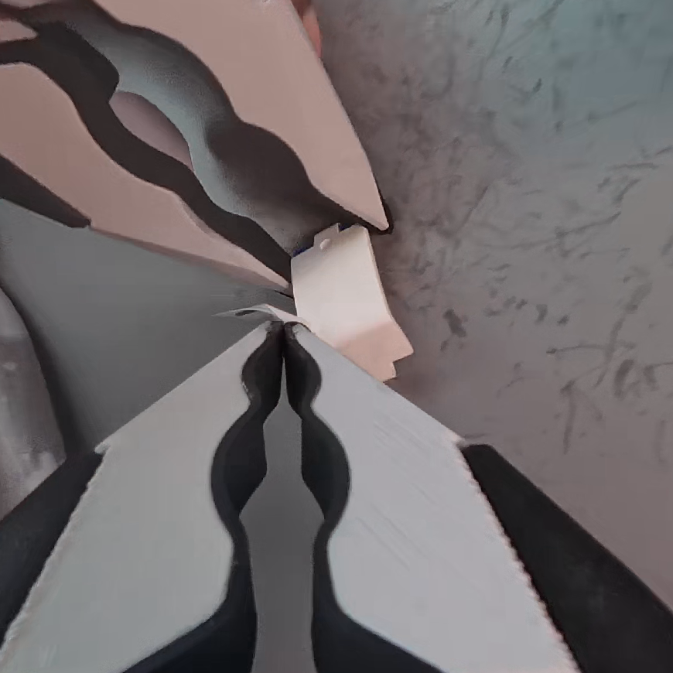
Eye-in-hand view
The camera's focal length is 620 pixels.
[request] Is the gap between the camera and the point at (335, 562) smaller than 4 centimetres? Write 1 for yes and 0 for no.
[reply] 0
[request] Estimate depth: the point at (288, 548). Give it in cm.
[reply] 20.0 centimetres.
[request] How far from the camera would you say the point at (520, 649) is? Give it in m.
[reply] 0.066 metres.
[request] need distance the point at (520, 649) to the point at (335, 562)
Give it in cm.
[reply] 2.3 centimetres.
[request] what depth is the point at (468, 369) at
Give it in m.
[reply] 0.171 metres.
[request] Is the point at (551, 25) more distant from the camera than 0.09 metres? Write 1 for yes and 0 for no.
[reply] 1
